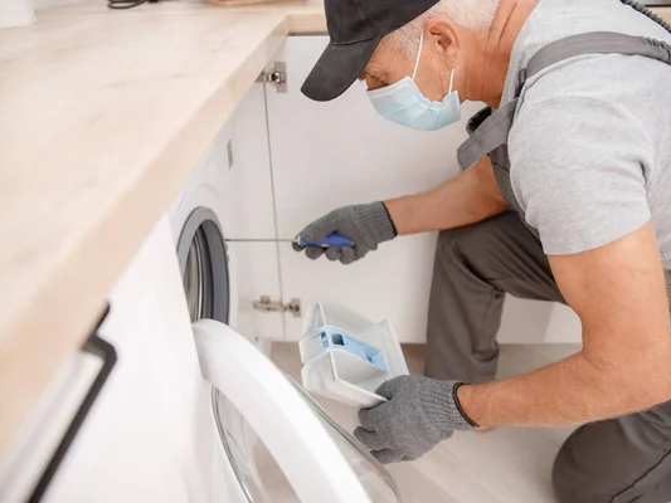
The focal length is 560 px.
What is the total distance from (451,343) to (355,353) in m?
0.51

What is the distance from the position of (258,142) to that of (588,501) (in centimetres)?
107

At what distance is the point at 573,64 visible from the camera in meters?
0.70

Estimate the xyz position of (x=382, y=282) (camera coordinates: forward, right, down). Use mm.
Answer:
(1499, 125, 83)

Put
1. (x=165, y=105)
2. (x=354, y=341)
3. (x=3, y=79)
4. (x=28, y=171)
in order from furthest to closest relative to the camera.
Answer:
(x=354, y=341) > (x=3, y=79) > (x=165, y=105) > (x=28, y=171)

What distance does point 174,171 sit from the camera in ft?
1.50

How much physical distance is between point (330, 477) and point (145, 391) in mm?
193

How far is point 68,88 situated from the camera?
0.59 meters

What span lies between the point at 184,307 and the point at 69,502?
219 millimetres

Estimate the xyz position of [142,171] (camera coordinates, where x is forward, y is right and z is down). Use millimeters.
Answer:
(393, -136, -56)

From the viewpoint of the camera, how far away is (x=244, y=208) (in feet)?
4.48

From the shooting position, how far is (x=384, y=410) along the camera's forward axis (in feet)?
3.03

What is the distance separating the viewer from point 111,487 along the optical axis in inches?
16.9

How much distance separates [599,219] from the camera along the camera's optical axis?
2.12 ft

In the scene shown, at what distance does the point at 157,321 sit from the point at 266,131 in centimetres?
83

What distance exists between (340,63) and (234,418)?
1.76ft

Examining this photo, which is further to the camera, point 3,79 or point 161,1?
point 161,1

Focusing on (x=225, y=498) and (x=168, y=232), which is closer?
(x=168, y=232)

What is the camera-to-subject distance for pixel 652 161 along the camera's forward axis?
2.25ft

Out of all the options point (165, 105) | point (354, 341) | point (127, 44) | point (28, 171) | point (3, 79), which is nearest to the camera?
point (28, 171)

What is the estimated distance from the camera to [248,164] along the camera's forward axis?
4.27 ft

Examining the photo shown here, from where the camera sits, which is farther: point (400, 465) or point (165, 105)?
point (400, 465)

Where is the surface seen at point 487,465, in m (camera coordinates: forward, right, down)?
(1.40, 0.38, 0.54)
